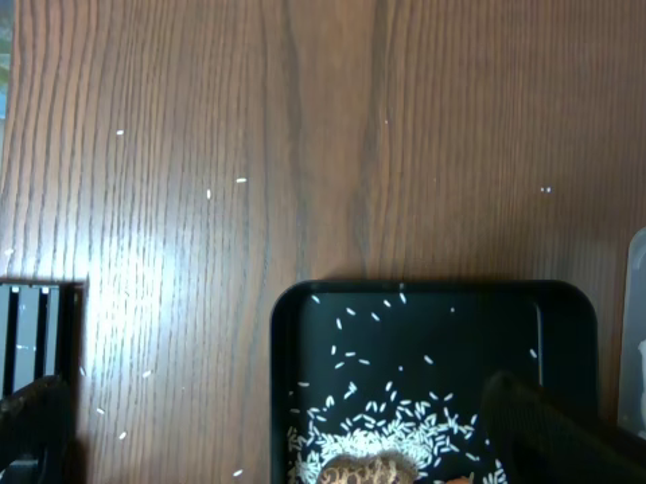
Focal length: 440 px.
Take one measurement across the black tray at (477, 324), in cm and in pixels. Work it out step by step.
True size ≈ 18.9 cm
Edges: (272, 381), (596, 381)
Size in the image = 596 - 272 = 324 px
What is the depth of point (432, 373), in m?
0.286
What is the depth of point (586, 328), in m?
0.251
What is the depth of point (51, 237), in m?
0.301
